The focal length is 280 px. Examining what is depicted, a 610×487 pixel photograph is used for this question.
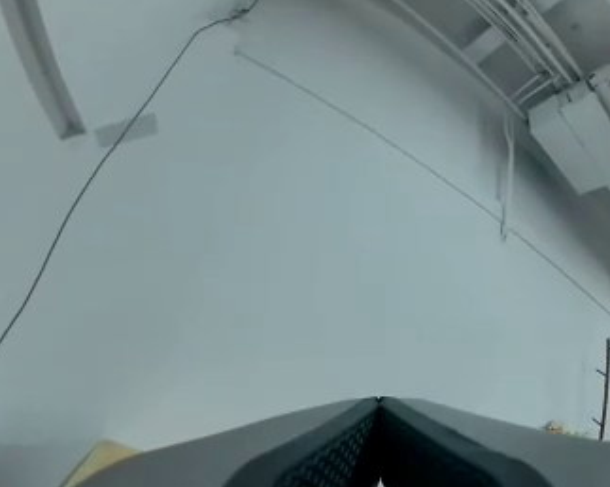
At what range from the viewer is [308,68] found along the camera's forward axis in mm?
1161

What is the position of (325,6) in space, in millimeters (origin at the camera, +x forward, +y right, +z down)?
(1295, 39, -1266)

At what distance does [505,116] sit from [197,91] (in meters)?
1.894

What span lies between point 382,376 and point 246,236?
671 mm

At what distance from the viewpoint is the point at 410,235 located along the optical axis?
3.698ft

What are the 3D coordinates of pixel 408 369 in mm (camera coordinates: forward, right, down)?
(973, 376, 483)

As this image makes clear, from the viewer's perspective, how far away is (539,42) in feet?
3.560

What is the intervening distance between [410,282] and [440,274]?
0.176m

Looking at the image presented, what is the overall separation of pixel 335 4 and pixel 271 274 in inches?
58.58

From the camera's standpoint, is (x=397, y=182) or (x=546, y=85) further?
(x=546, y=85)

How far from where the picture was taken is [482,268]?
1221 millimetres

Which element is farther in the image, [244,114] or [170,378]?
[244,114]

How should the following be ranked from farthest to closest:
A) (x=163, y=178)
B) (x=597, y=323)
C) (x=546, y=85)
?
(x=597, y=323)
(x=546, y=85)
(x=163, y=178)

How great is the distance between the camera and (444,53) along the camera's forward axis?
5.012 ft

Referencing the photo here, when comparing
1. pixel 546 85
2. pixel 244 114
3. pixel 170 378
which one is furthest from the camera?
pixel 546 85

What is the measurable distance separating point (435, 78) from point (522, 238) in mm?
1136

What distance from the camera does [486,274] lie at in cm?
122.4

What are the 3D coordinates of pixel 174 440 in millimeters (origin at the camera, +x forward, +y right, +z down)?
(711, -394, 538)

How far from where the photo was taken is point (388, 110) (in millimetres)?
1253

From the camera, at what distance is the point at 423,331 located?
1.033 m

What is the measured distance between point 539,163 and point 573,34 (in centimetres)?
100.6

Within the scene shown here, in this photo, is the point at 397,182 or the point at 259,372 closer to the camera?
the point at 259,372

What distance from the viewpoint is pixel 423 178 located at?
122.7cm
